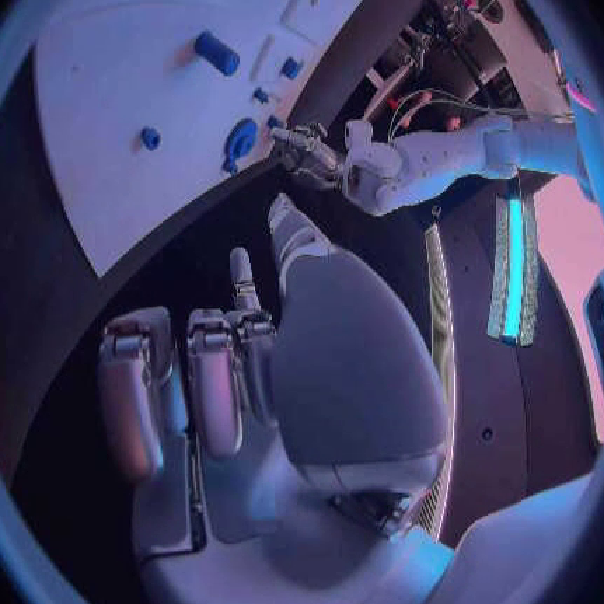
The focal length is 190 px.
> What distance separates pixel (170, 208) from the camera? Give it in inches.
Estimated at 8.2 inches.
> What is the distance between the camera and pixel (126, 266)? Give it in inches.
Close to 7.9 inches.
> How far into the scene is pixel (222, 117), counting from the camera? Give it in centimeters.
The depth is 17.2 centimeters.
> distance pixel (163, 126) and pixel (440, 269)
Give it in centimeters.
I'd say 256.0 centimeters.
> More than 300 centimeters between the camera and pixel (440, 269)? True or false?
False
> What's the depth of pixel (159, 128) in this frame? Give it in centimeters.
10.6 centimeters.
